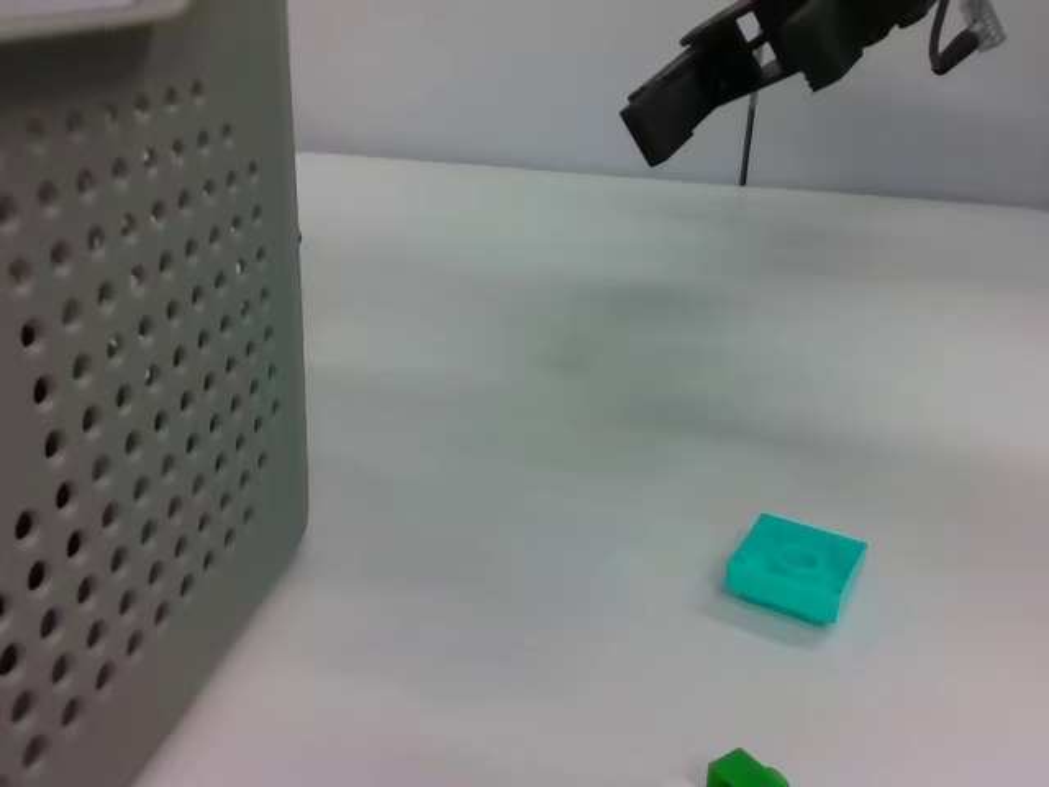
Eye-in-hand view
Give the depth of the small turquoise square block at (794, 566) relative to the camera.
roughly 11.2 in

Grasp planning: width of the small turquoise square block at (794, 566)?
roughly 1.2 in

